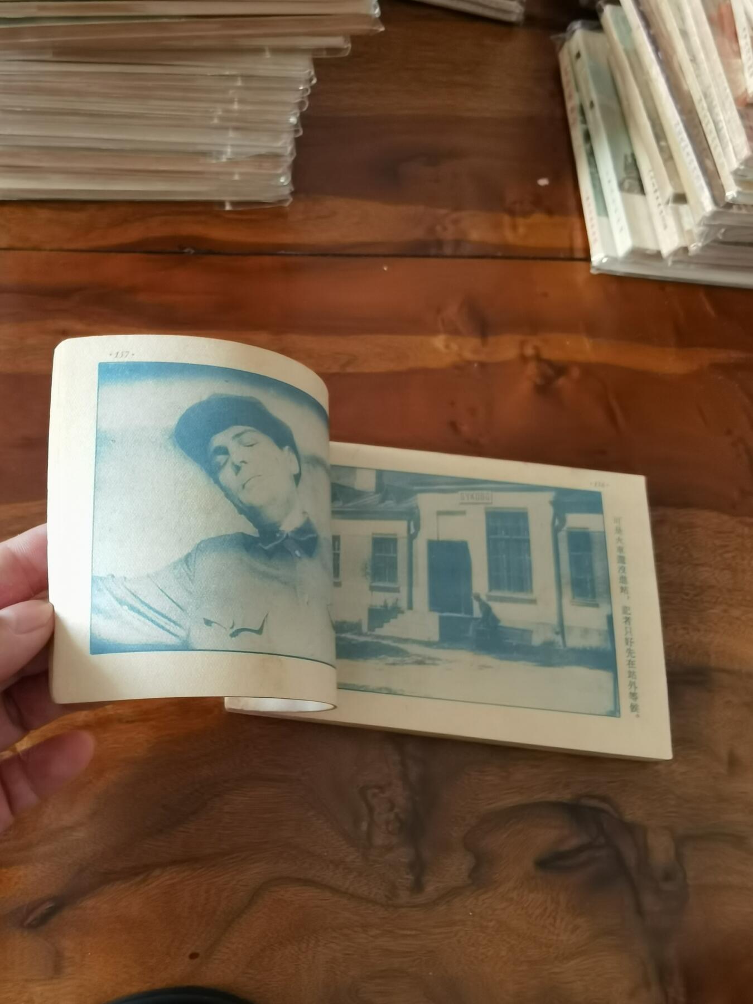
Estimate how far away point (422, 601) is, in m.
0.246
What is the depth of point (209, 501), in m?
0.197
